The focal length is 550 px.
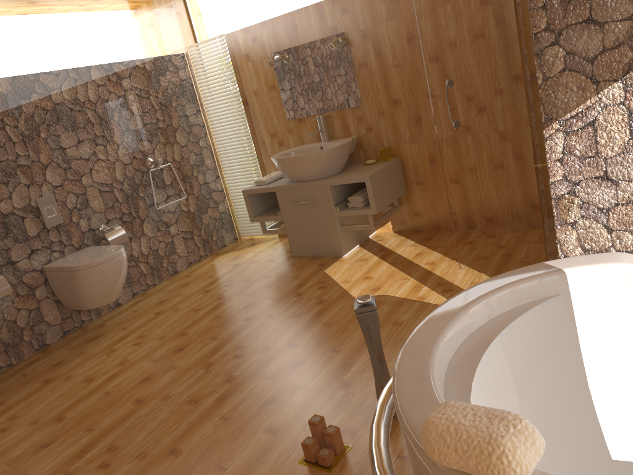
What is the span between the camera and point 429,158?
3864 millimetres

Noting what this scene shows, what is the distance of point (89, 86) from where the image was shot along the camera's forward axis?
3937mm

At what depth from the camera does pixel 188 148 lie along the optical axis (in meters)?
4.67

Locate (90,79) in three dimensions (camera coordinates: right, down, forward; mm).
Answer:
(-1624, -1135, 3940)

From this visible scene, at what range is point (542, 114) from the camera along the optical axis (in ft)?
7.20

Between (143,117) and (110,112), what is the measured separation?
0.29 meters

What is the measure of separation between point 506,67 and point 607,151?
106 cm

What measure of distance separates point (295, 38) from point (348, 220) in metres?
1.42

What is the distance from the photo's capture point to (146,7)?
14.3 feet

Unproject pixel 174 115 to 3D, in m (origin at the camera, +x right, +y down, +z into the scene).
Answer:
(-1.18, -1.01, 4.55)

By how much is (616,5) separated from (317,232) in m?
2.45

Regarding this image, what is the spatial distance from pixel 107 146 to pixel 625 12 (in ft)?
11.0

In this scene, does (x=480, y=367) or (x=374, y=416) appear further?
(x=480, y=367)

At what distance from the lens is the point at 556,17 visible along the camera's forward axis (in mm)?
2050

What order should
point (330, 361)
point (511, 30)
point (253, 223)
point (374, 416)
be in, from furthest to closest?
point (253, 223) → point (511, 30) → point (330, 361) → point (374, 416)

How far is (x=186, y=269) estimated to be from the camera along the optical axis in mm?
4598

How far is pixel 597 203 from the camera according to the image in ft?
7.23

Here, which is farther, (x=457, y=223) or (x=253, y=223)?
(x=253, y=223)

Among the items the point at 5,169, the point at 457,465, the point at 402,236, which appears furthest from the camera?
the point at 402,236

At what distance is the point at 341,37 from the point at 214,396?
104 inches

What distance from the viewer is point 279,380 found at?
2.50m

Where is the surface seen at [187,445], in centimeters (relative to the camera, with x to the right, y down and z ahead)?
(-52, 83, 219)

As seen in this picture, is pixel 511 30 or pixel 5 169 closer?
pixel 511 30
